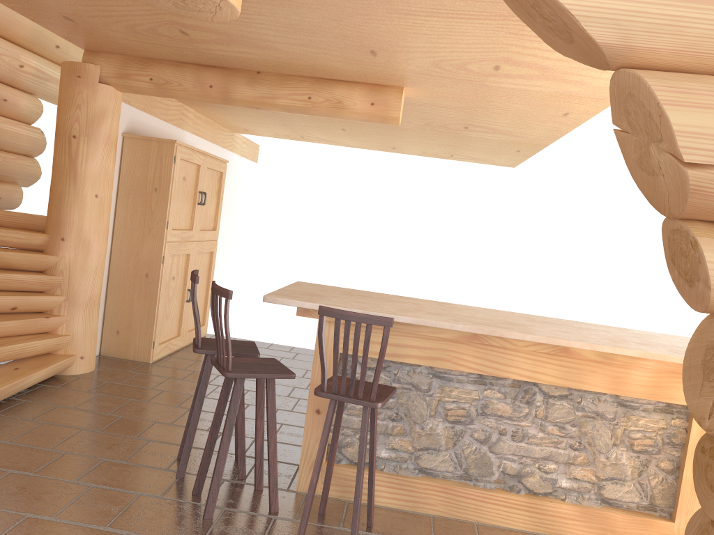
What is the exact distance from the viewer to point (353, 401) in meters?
3.27

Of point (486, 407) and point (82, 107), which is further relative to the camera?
point (82, 107)

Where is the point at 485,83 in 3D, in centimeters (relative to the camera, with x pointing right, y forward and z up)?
(103, 497, 148)

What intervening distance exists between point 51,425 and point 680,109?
4.50 meters

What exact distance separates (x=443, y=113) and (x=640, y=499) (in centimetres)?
406

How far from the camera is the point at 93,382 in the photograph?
572cm

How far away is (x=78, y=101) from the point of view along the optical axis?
5680 millimetres

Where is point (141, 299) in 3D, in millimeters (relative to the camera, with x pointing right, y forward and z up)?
(-2313, 6648, -341)

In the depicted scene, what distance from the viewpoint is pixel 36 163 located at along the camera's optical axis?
7121mm

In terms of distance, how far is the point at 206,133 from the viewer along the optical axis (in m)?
9.04

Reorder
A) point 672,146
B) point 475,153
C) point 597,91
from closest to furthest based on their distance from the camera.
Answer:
point 672,146 → point 597,91 → point 475,153

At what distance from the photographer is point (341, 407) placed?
3.59m

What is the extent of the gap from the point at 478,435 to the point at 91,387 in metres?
3.56

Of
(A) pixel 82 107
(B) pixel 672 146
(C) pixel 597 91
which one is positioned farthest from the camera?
(A) pixel 82 107

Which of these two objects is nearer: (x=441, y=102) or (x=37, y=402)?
(x=37, y=402)

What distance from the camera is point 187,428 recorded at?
14.0 feet

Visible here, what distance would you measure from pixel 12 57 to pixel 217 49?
275cm

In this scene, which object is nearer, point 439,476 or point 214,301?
point 214,301

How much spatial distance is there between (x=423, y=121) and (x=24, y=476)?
17.0ft

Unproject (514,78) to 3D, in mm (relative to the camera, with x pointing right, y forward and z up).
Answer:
(1199, 4714, 1443)

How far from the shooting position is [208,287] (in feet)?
27.2

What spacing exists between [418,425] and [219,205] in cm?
514

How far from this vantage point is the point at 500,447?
12.9 feet
